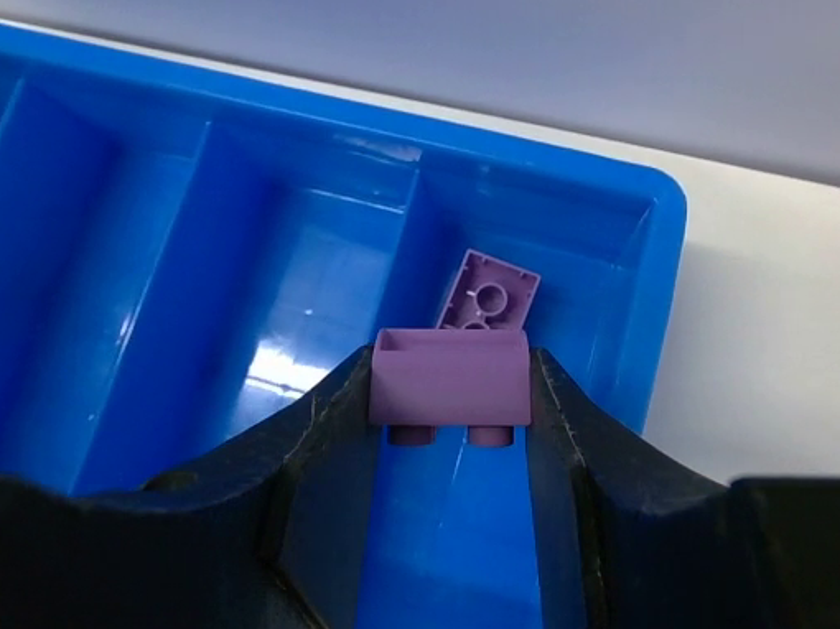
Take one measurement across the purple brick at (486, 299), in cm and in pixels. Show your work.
Actual size: about 3.1 cm
Endpoints: (452, 287), (526, 315)
Apparent size = sqrt((526 - 452)^2 + (315 - 287)^2) = 79 px
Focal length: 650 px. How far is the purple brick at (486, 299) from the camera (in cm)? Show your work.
Distance = focal length * actual size / apparent size = 650 * 3.1 / 79 = 25.5 cm
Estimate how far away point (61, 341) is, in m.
0.288
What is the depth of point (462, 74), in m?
0.281
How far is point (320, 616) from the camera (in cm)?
8.9
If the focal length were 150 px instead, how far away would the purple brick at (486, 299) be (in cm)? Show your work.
Distance = focal length * actual size / apparent size = 150 * 3.1 / 79 = 5.9 cm
